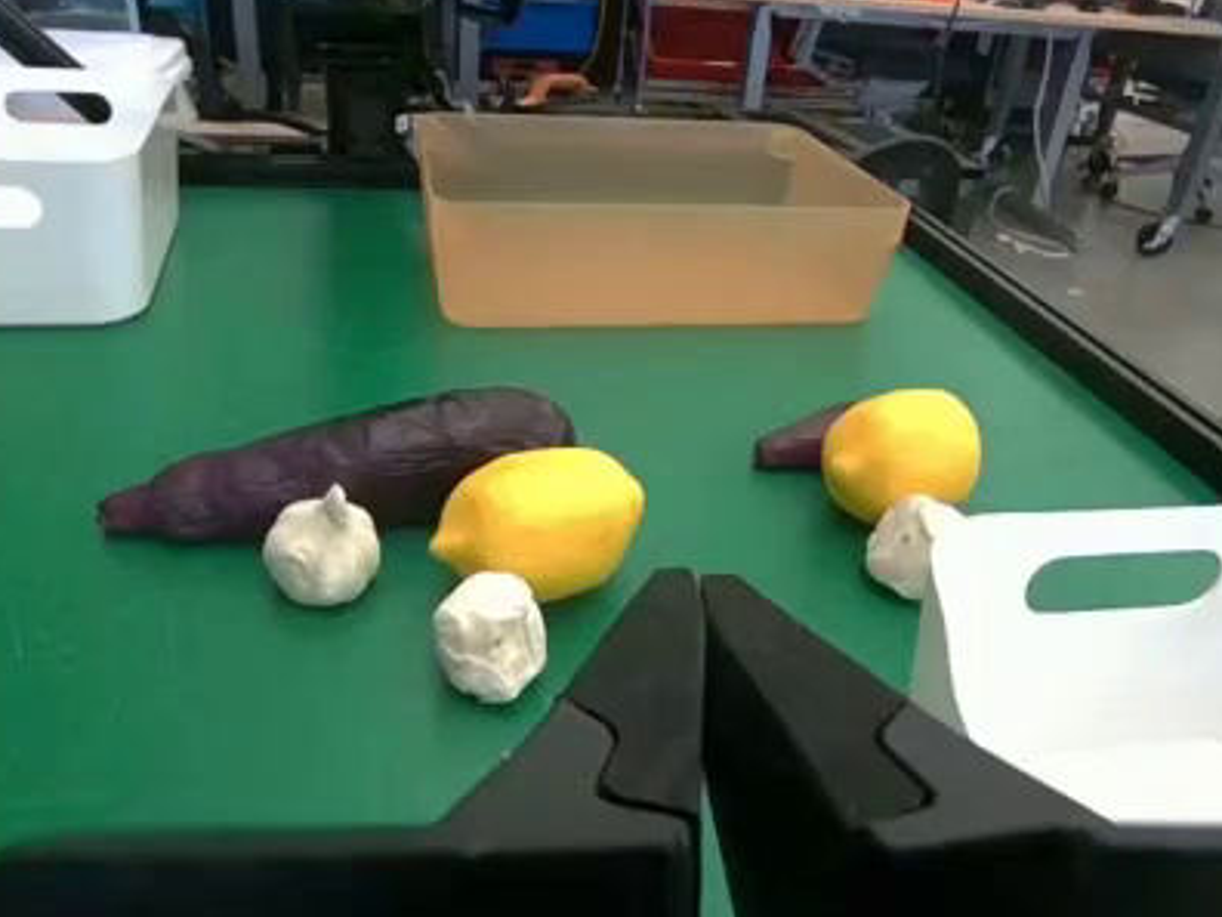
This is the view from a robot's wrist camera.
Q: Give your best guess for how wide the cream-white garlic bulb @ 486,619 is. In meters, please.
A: Looks like 0.032 m.
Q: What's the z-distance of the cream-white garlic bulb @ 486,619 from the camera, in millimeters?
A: Estimated at 276 mm.
